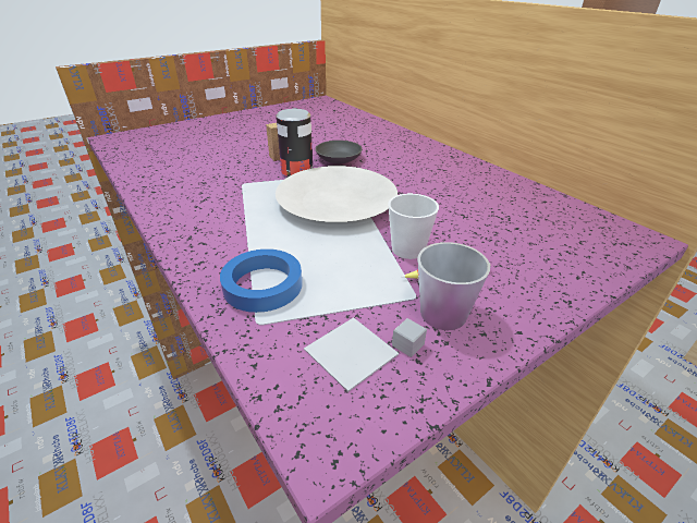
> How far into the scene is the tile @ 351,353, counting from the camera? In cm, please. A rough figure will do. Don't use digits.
forty-seven centimetres
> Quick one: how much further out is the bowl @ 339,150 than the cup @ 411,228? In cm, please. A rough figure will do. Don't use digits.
thirty-seven centimetres
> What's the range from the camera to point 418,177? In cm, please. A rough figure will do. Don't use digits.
eighty-six centimetres
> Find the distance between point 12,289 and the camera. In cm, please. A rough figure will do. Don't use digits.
one hundred ninety-nine centimetres
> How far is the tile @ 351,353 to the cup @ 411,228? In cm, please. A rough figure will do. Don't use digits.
twenty-one centimetres
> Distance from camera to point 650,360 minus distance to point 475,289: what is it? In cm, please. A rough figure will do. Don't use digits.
one hundred twenty-one centimetres
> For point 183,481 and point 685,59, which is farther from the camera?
point 183,481
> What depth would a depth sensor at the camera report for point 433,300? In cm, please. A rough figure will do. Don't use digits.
forty-eight centimetres
